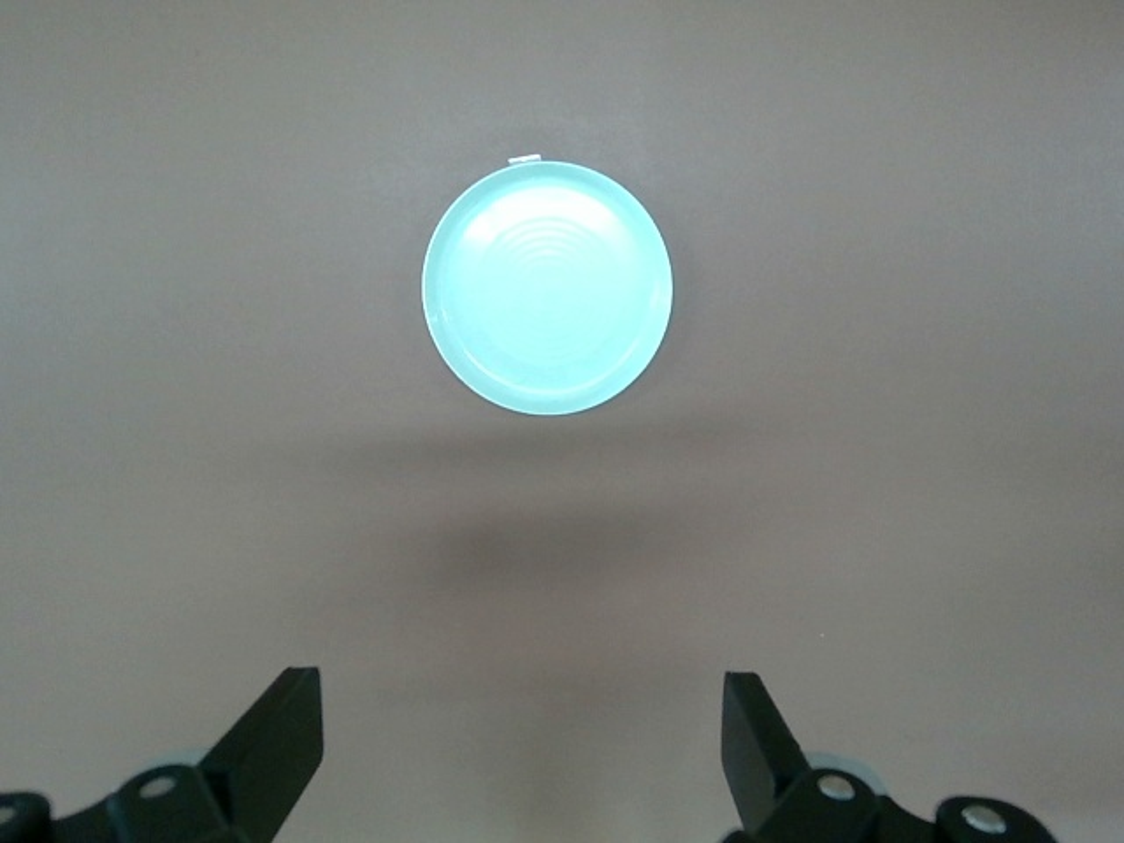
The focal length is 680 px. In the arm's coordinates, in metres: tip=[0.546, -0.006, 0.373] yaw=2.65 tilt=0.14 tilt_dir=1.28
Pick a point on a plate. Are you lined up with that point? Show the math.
Plate: at (548, 267)
Going straight down, the gripper lands at: (540, 402)
Error right in the picture ≈ 0.008 m
Error up in the picture ≈ 0.102 m
Picture right, in the arm's axes = (cos(yaw), sin(yaw)) = (cos(2.65), sin(2.65)) = (-0.882, 0.472)
Picture up, in the arm's axes = (-sin(yaw), cos(yaw)) = (-0.472, -0.882)
Move = error right * picture right + error up * picture up = 0.008 * (-0.882, 0.472) + 0.102 * (-0.472, -0.882) = (-0.055, -0.086) m
Target = tip + move = (0.546, -0.006) + (-0.055, -0.086) = (0.491, -0.092) m
Distance to move = sqrt((-0.055)^2 + (-0.086)^2) = 0.102 m
Lined up (within 0.02 m)? 0.102 >= 0.02, so no
